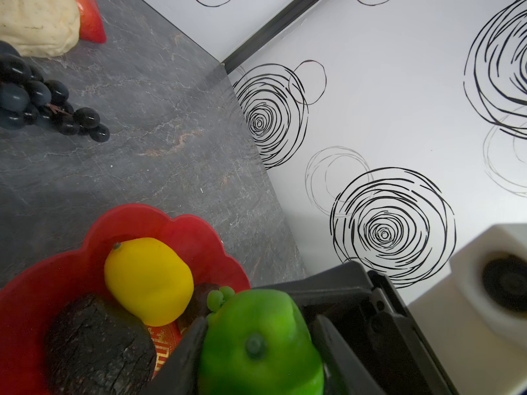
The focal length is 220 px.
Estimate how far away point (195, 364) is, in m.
0.07
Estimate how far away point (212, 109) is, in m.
0.53
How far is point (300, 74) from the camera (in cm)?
69.0
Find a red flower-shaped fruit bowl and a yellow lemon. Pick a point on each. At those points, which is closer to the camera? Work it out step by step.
Red flower-shaped fruit bowl: at (2, 366), depth: about 11.7 cm
Yellow lemon: at (147, 273), depth: about 17.7 cm
Comparison: 11.7 < 17.7
Answer: red flower-shaped fruit bowl
